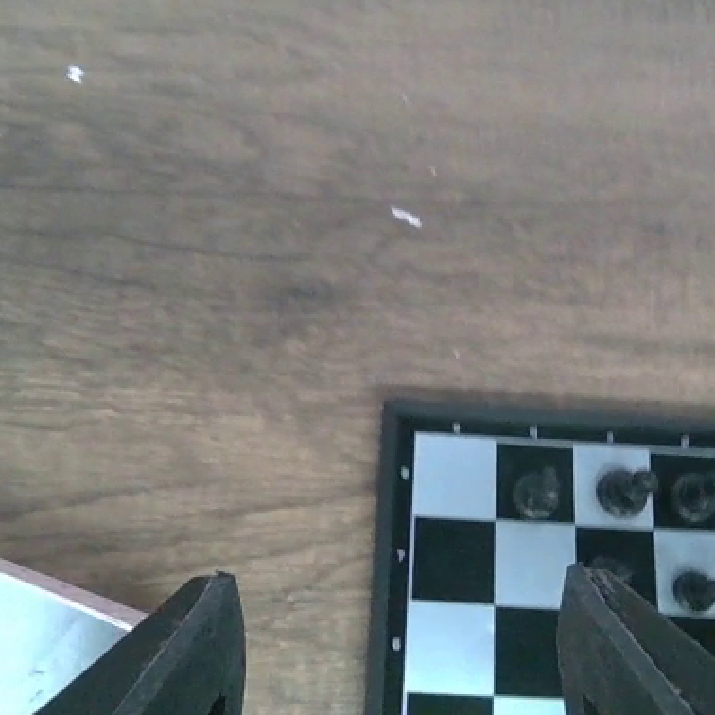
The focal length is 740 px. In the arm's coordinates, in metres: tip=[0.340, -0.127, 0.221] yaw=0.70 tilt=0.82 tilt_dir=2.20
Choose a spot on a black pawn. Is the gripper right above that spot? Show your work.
Black pawn: at (625, 492)
Going straight down, the gripper lands at: (367, 636)
Error right in the image ≈ 0.101 m
Error up in the image ≈ 0.052 m
Image right, in the arm's axes = (cos(yaw), sin(yaw)) = (cos(0.70), sin(0.70)) = (0.765, 0.644)
Image up, in the arm's axes = (-sin(yaw), cos(yaw)) = (-0.644, 0.765)
Move = error right · image right + error up · image up = 0.101 · (0.765, 0.644) + 0.052 · (-0.644, 0.765) = (0.044, 0.105) m
Goal = tip + move = (0.340, -0.127) + (0.044, 0.105) = (0.384, -0.022) m
Distance to move = √(0.044² + 0.105²) = 0.114 m
Lined up (within 0.02 m)? 0.114 ≥ 0.02, so no
